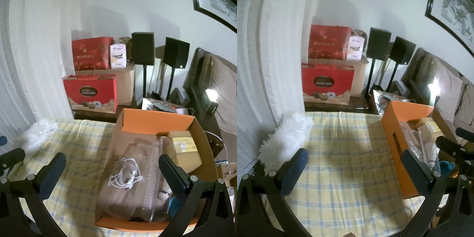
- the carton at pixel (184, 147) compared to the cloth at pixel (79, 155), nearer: carton
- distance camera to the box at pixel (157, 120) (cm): 33
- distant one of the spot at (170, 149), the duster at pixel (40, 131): duster at pixel (40, 131)
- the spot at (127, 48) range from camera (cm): 69
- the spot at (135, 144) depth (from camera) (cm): 35
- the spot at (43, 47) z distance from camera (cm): 35
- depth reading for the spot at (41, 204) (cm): 4
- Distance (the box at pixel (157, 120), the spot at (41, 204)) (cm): 34
